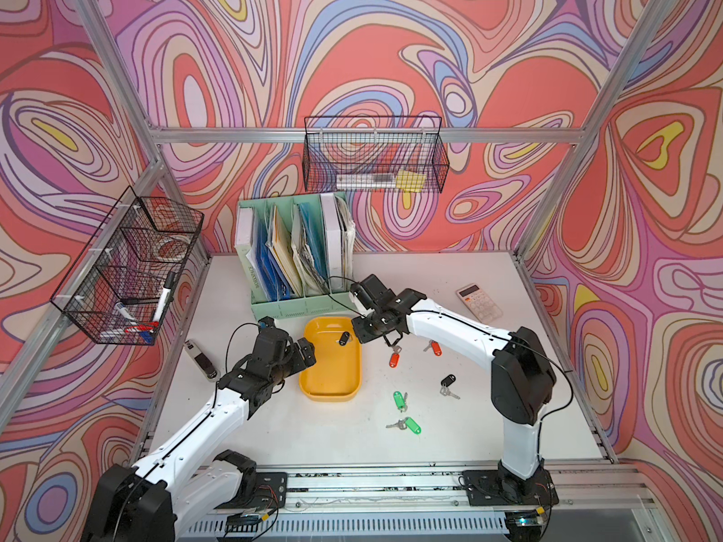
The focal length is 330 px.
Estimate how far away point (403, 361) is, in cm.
95.9
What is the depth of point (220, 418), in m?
0.520
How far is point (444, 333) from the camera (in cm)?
57.0
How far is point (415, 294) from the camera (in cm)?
65.6
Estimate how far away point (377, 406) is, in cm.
88.5
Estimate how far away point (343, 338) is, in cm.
99.4
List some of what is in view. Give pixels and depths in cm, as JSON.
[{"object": "key with long green tag", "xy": [401, 400], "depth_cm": 88.7}, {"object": "key with green square-ish tag", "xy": [408, 423], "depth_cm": 84.8}, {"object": "green file organizer rack", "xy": [295, 252], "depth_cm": 92.6}, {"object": "pink calculator", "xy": [475, 296], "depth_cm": 108.8}]
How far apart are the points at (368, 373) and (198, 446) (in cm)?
54.1
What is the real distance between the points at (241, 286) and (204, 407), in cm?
50.4
